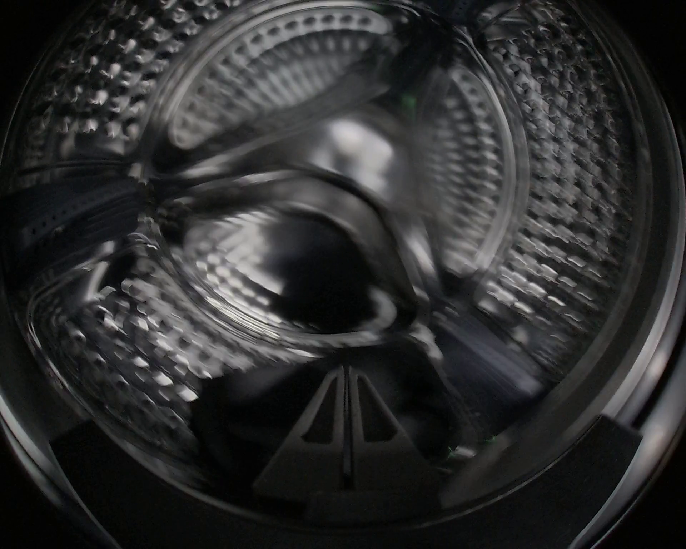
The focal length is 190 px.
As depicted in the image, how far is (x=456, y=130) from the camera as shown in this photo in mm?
168

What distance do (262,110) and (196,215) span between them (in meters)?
0.13

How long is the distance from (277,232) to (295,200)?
0.04 m

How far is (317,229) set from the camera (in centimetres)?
19.1

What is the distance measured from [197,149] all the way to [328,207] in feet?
0.50

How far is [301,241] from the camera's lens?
0.635ft

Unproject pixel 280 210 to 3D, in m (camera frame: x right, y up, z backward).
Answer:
(-0.064, 0.065, -0.179)

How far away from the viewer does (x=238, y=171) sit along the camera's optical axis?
0.501 feet

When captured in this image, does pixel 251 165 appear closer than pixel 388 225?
Yes

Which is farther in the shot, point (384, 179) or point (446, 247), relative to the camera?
point (446, 247)

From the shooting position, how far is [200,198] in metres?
0.16

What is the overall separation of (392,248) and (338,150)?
0.389 ft

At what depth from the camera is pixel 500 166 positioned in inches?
6.89

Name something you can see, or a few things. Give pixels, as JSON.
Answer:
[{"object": "dark mass", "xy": [321, 287]}, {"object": "steel drum", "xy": [557, 214]}]

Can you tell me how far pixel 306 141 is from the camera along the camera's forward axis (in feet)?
0.47

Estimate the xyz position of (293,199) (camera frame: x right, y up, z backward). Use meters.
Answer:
(-0.050, 0.075, -0.174)

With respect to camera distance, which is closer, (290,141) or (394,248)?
(290,141)

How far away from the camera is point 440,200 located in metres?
0.20
